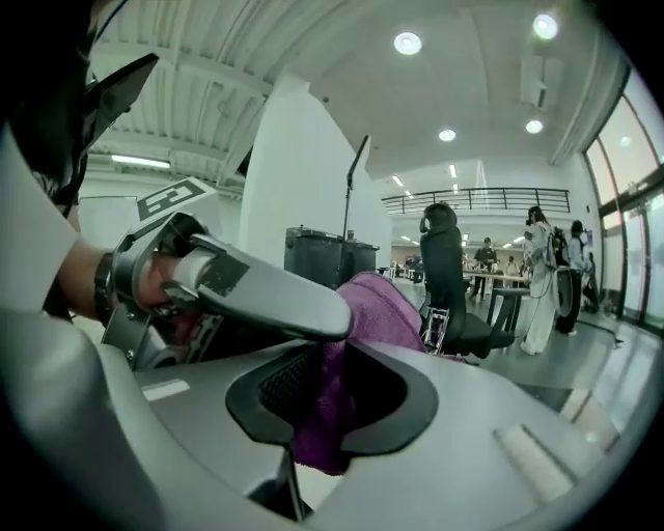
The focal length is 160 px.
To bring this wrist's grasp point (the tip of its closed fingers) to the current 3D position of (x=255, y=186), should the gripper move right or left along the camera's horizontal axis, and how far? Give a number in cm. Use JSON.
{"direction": "left", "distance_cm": 45.7}

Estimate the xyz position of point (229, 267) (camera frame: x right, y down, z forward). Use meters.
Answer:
(-0.061, 0.003, 0.082)

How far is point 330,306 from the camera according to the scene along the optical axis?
9.4 cm

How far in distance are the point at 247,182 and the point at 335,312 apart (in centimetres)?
111.7

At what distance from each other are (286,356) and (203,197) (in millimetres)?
117

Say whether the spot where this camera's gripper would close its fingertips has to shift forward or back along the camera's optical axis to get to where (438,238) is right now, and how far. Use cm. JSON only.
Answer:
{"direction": "forward", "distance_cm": 63.6}

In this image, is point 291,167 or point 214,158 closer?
point 291,167

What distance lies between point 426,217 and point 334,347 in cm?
99.3

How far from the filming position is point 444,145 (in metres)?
3.618

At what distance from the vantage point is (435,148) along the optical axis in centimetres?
377.3

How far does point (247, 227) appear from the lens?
2.681 feet

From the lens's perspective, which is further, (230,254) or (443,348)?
(443,348)

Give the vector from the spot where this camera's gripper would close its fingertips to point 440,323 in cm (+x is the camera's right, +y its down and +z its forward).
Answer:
(25.1, 8.9, 20.0)

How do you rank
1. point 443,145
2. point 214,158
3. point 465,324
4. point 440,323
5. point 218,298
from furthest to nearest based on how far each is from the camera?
point 443,145, point 214,158, point 465,324, point 440,323, point 218,298

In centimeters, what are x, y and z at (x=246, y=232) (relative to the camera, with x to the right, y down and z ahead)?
(-49.8, -16.1, 82.0)

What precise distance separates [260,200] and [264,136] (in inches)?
18.24

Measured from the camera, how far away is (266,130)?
0.820 m

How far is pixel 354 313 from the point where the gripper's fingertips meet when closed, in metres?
0.027

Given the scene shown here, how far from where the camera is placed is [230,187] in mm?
3087

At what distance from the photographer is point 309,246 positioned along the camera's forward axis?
4.255 feet

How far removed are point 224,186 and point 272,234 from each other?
339.7 cm

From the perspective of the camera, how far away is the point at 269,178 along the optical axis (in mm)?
886

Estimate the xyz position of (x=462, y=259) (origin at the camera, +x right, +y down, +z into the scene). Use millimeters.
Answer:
(598, -6, 615)

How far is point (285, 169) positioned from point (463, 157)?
600.2cm

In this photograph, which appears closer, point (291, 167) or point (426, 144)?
point (291, 167)

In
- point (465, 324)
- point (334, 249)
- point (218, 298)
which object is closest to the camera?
point (218, 298)

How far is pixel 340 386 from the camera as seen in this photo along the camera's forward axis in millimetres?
95
